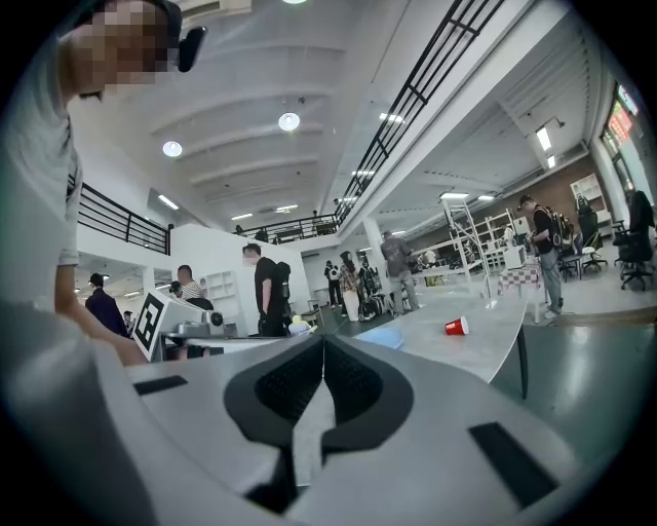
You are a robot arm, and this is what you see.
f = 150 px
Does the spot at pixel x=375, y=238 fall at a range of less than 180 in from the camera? yes
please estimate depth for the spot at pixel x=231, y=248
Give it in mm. 3864 mm
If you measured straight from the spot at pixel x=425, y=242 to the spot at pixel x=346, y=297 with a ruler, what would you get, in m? 4.116 m
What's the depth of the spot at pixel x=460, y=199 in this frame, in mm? 3085 mm
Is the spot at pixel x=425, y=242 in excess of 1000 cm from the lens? no
